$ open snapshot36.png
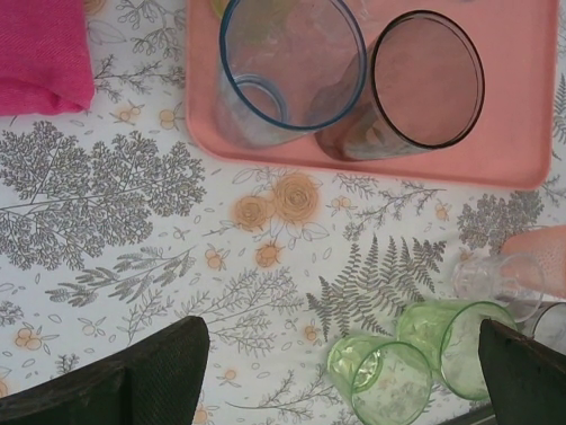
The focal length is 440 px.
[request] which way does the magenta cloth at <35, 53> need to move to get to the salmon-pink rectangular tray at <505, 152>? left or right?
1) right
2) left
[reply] 1
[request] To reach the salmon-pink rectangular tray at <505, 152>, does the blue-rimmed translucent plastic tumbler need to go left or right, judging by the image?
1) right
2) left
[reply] 1
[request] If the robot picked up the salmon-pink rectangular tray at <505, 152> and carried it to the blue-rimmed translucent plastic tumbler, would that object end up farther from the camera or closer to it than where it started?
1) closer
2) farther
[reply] 1
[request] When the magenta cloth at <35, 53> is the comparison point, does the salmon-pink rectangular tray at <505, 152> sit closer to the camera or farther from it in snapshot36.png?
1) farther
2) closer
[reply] 1
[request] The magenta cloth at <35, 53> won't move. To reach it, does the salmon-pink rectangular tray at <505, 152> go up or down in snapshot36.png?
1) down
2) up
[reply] 2
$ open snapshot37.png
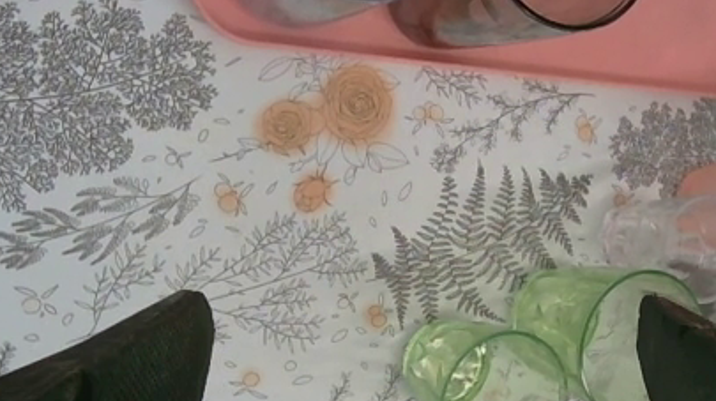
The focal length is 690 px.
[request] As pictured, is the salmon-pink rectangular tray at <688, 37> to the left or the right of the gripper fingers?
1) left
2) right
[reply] 2
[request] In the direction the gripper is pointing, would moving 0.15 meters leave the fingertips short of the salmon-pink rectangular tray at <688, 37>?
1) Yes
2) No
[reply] 1
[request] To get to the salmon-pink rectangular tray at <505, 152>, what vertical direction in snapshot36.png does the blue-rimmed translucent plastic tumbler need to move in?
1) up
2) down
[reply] 2
